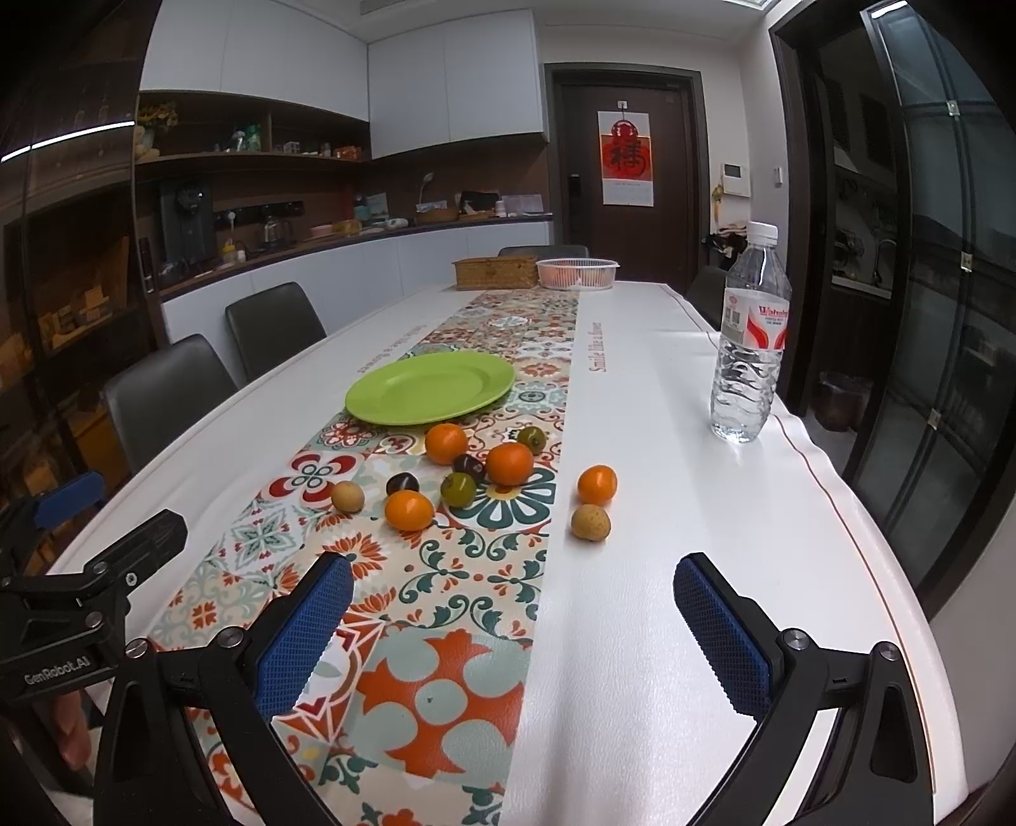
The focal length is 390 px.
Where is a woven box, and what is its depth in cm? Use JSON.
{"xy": [513, 270], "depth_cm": 113.8}
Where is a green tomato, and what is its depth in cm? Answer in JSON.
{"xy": [460, 486], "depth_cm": 29.8}
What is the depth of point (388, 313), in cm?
99.0
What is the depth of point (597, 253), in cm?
232.0
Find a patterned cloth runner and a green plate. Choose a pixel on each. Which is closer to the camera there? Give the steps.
Patterned cloth runner: pixel (404, 721), depth ≈ 15.9 cm
Green plate: pixel (428, 388), depth ≈ 50.9 cm
Compare the depths: 15.9 < 50.9
Closer: patterned cloth runner
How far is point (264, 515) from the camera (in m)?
0.306
